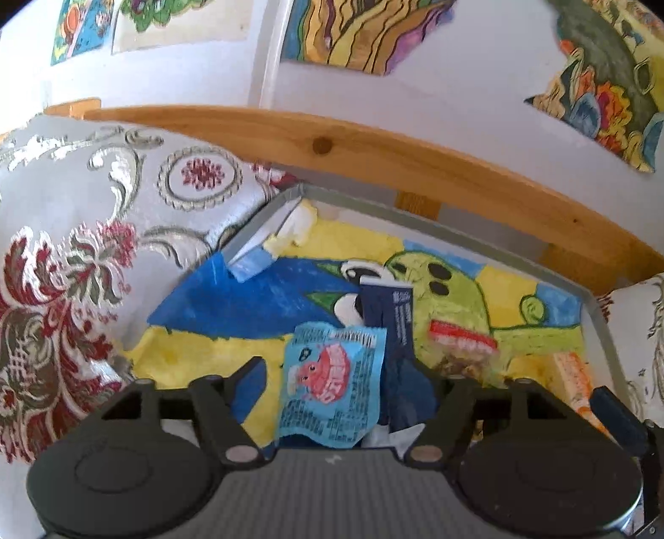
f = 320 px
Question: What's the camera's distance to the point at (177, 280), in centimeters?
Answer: ~19.3 cm

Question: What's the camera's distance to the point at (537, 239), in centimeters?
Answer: ~29.0 cm

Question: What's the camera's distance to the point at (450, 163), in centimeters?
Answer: ~27.9 cm

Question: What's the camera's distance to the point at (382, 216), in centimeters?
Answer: ~31.5 cm

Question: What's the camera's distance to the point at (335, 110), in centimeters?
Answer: ~33.7 cm

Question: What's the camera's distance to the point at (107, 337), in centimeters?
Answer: ~15.6 cm

